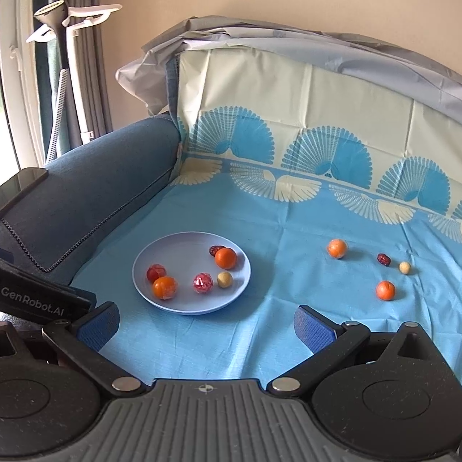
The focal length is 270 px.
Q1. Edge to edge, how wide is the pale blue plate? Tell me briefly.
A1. Something like 19.5 cm.

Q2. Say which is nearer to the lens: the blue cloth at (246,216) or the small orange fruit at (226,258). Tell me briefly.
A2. It looks like the small orange fruit is nearer.

